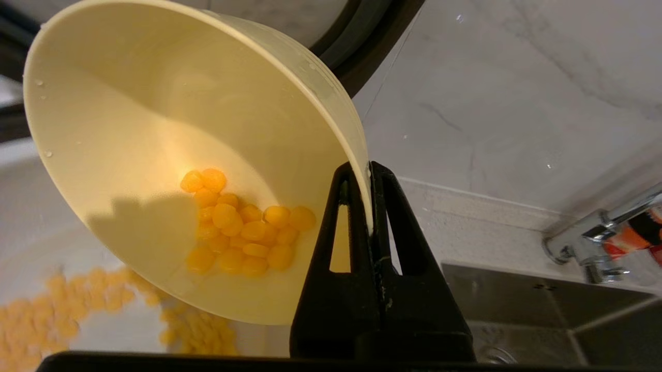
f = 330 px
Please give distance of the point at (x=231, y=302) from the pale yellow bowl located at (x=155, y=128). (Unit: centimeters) Around 9.2 cm, point to point.
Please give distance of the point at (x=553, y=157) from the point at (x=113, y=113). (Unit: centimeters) Around 57.1 cm, point to point.
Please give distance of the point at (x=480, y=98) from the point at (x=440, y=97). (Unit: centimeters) Around 5.3 cm, point to point.
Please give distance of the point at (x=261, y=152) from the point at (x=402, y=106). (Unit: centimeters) Around 29.6 cm, point to point.
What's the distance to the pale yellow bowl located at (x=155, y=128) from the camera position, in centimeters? That's 16.1 cm.
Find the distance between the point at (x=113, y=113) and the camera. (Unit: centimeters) 14.2 cm, roughly.
